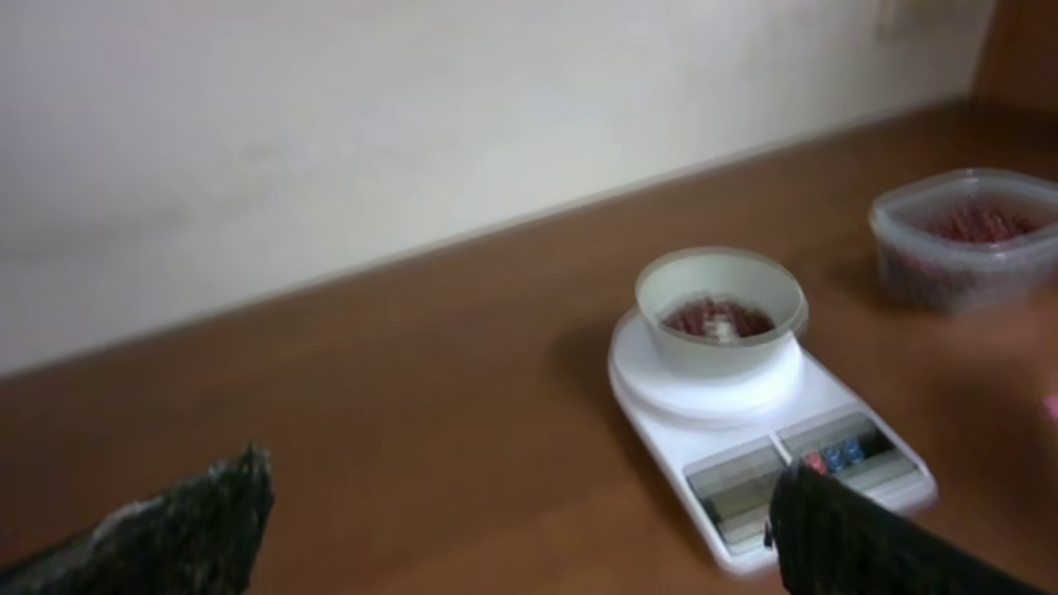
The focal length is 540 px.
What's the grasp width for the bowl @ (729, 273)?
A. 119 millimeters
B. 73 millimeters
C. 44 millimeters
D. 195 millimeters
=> A
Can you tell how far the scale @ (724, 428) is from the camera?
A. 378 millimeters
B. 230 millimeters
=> A
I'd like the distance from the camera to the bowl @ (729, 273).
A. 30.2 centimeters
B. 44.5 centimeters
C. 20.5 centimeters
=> B
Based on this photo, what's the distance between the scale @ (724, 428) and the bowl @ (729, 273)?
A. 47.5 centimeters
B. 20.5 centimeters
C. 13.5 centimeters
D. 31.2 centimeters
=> C
